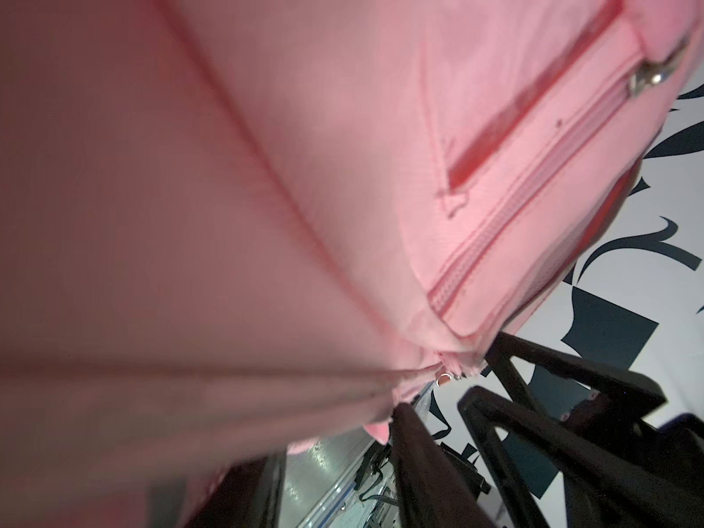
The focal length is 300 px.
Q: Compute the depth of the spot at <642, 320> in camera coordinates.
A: 57.2 cm
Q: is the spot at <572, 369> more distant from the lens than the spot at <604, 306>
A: no
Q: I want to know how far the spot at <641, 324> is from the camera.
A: 57.3 cm
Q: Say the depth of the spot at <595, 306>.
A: 60.4 cm
